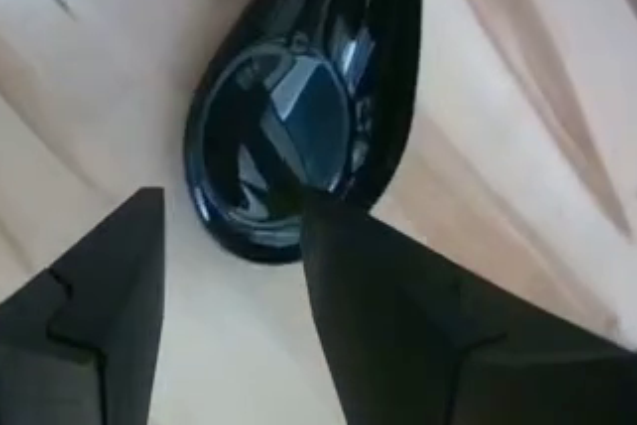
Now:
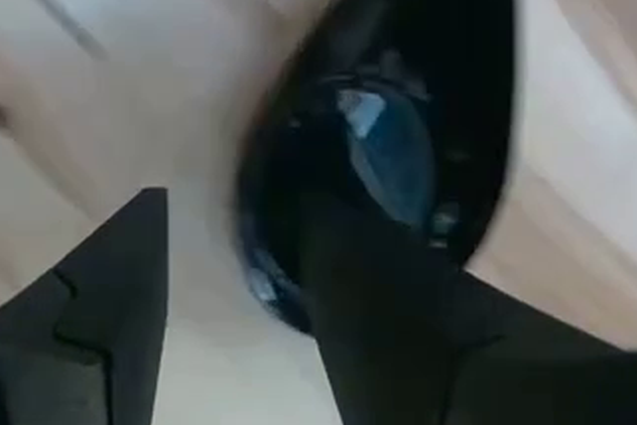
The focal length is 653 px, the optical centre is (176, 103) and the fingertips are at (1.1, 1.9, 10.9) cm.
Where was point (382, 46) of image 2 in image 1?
[311, 17]
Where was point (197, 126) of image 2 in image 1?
[155, 78]
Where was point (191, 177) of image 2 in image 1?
[148, 122]
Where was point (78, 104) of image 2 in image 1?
[52, 55]
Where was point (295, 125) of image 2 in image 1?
[239, 80]
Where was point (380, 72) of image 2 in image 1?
[309, 39]
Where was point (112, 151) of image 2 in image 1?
[81, 99]
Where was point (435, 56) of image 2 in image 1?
[356, 23]
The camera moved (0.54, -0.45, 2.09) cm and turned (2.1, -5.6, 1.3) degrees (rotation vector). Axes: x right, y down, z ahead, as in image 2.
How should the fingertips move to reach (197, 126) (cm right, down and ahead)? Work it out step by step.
Same point in image 1: (155, 78)
Lens distortion: small
With the camera's turn undone = (155, 78) rotated by (-2.1, 5.6, -1.3) degrees = (219, 102)
Disparity in y = 102 - 126 = -24 px
Pixels from centre = 102 - 103 = -1 px
Depth = (focal length * move down - pixels from centre * move ahead) / disparity = (653 * (-0.45) - (-1) * 2.09) / (-24) = (-293.85 - (-2.09)) / (-24) = -291.76 / (-24) = 12.2 cm
Right of the camera = (x - centre x) * depth / focal length = (197 - 176) * 12.2 / 653 = 0.4 cm
Down from the camera = (y - centre y) * depth / focal length = (126 - 103) * 12.2 / 653 = 0.4 cm
Offset = (right, down, depth) - fingertips = (0.4, 0.4, 12.2) - (1.1, 1.9, 10.9) = (-0.7, -1.5, 1.3) cm
Would closing now pinch that exact spot? no
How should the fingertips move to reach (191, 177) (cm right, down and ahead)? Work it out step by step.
Same point in image 1: (148, 122)
Lens distortion: small
With the camera's turn undone = (148, 122) rotated by (-2.1, 5.6, -1.3) degrees = (213, 146)
Disparity in y = 146 - 177 = -31 px
Pixels from centre = 146 - 103 = 43 px
Depth = (focal length * move down - pixels from centre * move ahead) / disparity = (653 * (-0.45) - 43 * 2.09) / (-31) = (-293.85 - 89.87) / (-31) = -383.72 / (-31) = 12.4 cm
Right of the camera = (x - centre x) * depth / focal length = (191 - 176) * 12.4 / 653 = 0.3 cm
Down from the camera = (y - centre y) * depth / focal length = (177 - 103) * 12.4 / 653 = 1.4 cm
Offset = (right, down, depth) - fingertips = (0.3, 1.4, 12.4) - (1.1, 1.9, 10.9) = (-0.8, -0.5, 1.5) cm
Would closing now pinch that exact spot? no
